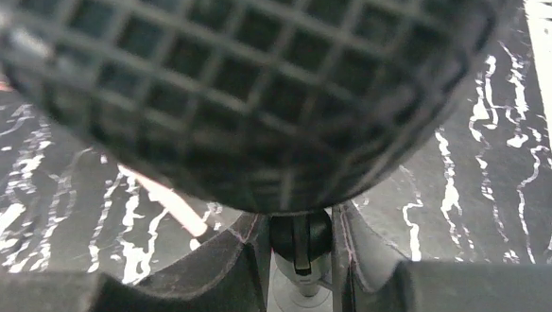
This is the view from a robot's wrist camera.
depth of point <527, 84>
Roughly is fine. around 43 cm
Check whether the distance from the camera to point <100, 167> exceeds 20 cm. yes
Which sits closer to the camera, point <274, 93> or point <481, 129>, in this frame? point <274, 93>
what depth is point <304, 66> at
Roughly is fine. around 6 cm
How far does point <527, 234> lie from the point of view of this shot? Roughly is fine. around 36 cm
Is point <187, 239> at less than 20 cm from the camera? no
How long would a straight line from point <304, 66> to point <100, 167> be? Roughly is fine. around 41 cm
